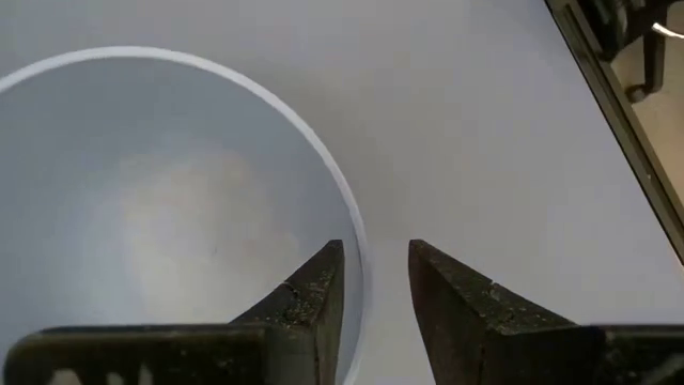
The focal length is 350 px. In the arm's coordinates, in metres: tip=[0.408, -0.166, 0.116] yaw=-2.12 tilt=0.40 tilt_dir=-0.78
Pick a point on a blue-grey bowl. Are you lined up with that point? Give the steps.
Blue-grey bowl: at (160, 214)
Spot straight below the gripper: (343, 231)
Error right in the picture ≈ -0.097 m
Error up in the picture ≈ 0.013 m
Picture right, in the arm's axes = (cos(yaw), sin(yaw)) = (cos(-2.12), sin(-2.12)) = (-0.522, -0.853)
Picture up, in the arm's axes = (-sin(yaw), cos(yaw)) = (0.853, -0.522)
Move = error right * picture right + error up * picture up = -0.097 * (-0.522, -0.853) + 0.013 * (0.853, -0.522) = (0.062, 0.076) m
New position = tip + move = (0.408, -0.166) + (0.062, 0.076) = (0.470, -0.090) m
Length of the move = sqrt(0.062^2 + 0.076^2) = 0.098 m
Lined up (within 0.02 m)? 0.098 >= 0.02, so no
